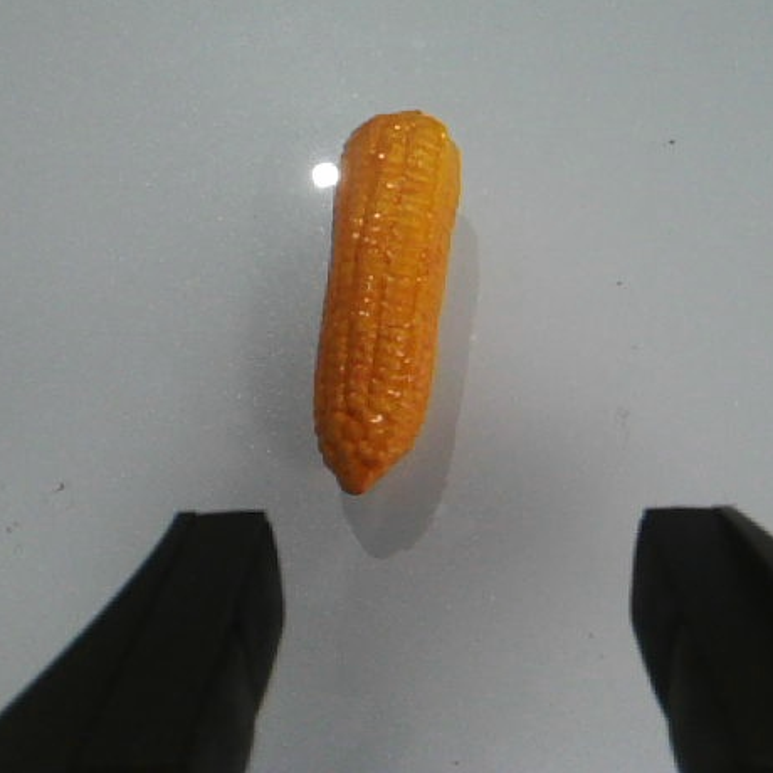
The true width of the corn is 0.04 m.
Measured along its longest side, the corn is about 0.13 m.
